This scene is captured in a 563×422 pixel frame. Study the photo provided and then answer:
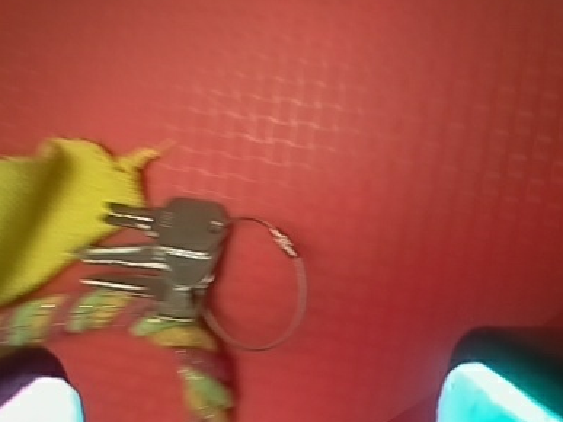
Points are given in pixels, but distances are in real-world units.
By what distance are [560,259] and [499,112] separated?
60 millimetres

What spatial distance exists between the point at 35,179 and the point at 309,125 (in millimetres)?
109

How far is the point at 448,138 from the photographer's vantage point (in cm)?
18.7

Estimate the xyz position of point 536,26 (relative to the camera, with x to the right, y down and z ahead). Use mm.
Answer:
(97, -70, 183)

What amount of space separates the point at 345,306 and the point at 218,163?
76 mm

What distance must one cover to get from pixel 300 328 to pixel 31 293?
0.12m

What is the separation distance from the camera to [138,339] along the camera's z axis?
19.9 centimetres

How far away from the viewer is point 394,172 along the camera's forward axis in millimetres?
189

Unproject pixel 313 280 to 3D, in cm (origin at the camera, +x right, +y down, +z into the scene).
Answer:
(1.3, 2.7, 19.3)

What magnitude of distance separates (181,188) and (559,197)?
0.15 m

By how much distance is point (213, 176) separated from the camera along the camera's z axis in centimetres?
19.5

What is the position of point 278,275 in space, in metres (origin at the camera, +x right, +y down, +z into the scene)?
(-0.001, 0.026, 0.195)

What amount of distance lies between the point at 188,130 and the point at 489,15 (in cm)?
12.6

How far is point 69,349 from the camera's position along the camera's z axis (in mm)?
202

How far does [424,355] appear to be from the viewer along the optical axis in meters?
0.19

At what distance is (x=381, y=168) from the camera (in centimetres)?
19.0

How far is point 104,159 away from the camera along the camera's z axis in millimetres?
193

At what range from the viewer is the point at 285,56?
191 mm
